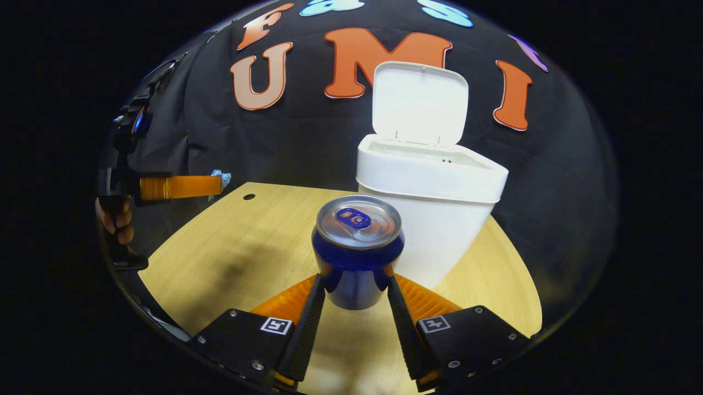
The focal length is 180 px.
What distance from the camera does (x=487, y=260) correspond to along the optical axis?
0.36 meters

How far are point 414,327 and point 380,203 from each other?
8.4 centimetres

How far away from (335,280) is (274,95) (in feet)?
1.99

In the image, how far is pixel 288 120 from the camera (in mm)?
494

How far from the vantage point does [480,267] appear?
0.35 m

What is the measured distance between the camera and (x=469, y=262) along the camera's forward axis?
1.218 feet

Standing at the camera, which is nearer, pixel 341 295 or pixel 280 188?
pixel 341 295

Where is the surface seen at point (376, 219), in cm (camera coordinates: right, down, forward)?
(1.3, 1.1, 9.9)

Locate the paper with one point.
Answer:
(224, 176)

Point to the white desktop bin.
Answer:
(434, 203)

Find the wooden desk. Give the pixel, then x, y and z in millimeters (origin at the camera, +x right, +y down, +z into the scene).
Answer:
(247, 252), at (-286, 155, 392)

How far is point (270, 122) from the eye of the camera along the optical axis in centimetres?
50.7

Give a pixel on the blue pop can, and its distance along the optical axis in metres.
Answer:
[357, 247], 0.084 metres

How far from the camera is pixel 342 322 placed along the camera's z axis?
0.831 ft

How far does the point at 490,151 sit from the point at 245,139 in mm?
908

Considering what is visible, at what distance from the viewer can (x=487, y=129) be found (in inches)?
14.66

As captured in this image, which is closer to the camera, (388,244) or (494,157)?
(388,244)

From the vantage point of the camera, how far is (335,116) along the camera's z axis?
0.46 m

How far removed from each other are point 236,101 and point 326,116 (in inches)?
15.31

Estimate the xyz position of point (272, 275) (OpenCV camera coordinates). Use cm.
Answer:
(-18.4, 18.7, 33.4)

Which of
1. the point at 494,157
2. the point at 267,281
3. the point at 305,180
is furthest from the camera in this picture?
the point at 305,180
